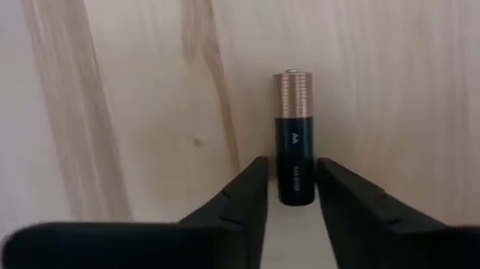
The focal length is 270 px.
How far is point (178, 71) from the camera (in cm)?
10.0
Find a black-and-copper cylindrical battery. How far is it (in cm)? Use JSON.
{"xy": [293, 81], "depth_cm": 9.2}
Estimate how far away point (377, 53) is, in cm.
10.2
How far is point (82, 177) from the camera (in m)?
0.104
